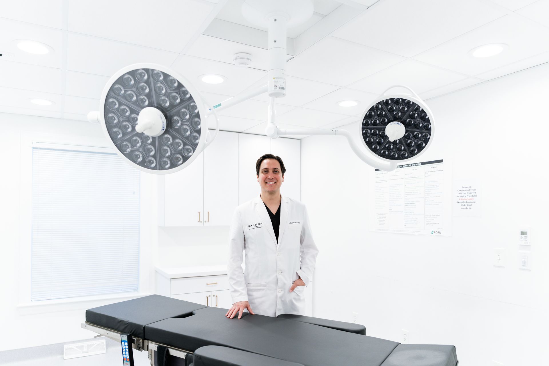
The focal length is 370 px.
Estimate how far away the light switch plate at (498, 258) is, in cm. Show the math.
Opposite edges: (499, 248), (499, 266)
Real size ≈ 12.3 cm
Size in the image = 266 - 248 = 18 px
Depth = focal length · real size / size in the image = 370 · 12.3 / 18 = 252.8 cm
